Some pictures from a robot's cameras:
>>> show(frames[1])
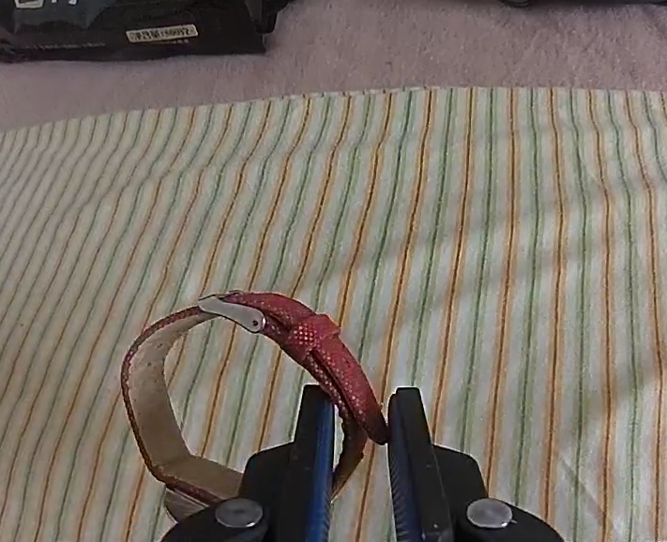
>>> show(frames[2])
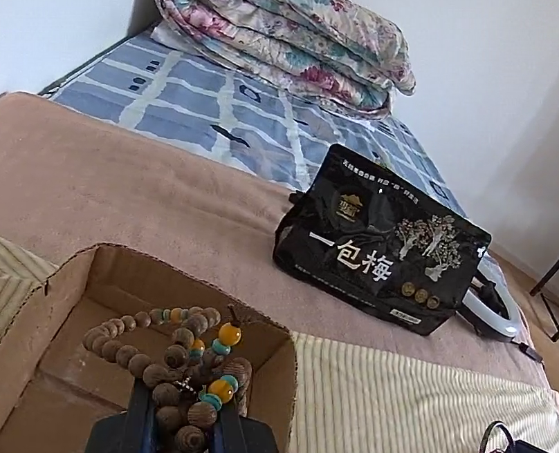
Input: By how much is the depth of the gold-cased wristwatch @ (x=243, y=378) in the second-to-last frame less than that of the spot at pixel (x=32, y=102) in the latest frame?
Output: 0.282 m
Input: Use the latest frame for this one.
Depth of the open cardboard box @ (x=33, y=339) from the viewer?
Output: 0.228 m
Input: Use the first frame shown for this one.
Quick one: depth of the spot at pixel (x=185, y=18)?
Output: 0.282 m
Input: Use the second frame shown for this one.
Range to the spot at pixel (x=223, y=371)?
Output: 0.113 m
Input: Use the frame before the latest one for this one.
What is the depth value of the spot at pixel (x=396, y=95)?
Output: 0.255 m
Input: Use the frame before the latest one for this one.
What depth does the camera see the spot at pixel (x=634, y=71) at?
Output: 0.251 m
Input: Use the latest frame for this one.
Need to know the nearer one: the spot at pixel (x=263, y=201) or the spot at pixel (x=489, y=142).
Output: the spot at pixel (x=263, y=201)
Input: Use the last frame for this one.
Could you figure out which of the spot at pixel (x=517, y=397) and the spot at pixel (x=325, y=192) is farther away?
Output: the spot at pixel (x=517, y=397)
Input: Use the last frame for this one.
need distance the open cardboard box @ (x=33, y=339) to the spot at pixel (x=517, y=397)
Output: 0.618 m
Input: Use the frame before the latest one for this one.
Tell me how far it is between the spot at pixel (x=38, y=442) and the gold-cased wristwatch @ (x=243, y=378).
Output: 0.085 m
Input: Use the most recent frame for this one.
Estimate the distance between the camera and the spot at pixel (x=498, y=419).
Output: 0.461 m
